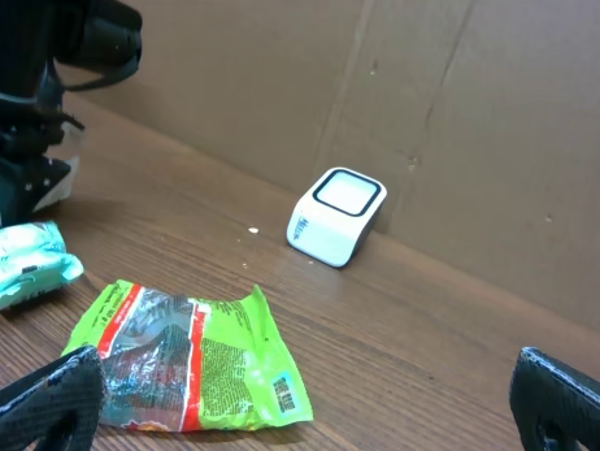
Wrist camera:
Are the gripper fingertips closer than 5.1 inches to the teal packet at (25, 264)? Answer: no
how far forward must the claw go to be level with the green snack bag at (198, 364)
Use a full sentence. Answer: The remaining forward travel before the fingers are even with the green snack bag at (198, 364) is 6 inches.
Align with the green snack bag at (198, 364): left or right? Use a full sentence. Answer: For alignment with the green snack bag at (198, 364), the direction of travel is left.
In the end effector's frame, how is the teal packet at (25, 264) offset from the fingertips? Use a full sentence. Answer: Using the gripper's own axes, the move from the fingertips to the teal packet at (25, 264) is 8 inches to the left, 4 inches down and 8 inches forward.
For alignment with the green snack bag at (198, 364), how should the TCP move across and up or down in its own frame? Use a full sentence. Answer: To line the gripper up with the green snack bag at (198, 364) in its own frame, it should move 3 inches to the left and 6 inches down.
